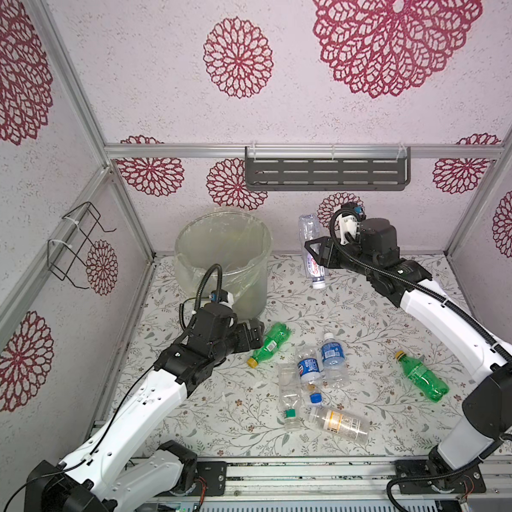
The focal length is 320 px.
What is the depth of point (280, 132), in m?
0.924
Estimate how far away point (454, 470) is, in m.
0.624
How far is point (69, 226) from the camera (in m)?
0.782
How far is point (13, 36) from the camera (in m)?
0.652
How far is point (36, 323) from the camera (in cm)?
71.5
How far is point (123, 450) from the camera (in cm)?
43.9
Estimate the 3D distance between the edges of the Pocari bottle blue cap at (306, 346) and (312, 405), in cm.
17.2
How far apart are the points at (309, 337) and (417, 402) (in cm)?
35.3
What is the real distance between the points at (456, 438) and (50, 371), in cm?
89.9
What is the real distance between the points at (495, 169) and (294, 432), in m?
0.978
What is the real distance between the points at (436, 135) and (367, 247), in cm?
56.0
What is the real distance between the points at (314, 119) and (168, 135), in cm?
42.6
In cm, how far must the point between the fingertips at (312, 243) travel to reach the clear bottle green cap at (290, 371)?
36.2
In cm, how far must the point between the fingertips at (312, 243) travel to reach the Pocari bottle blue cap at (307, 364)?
33.6
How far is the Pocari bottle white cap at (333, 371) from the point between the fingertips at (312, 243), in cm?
39.7
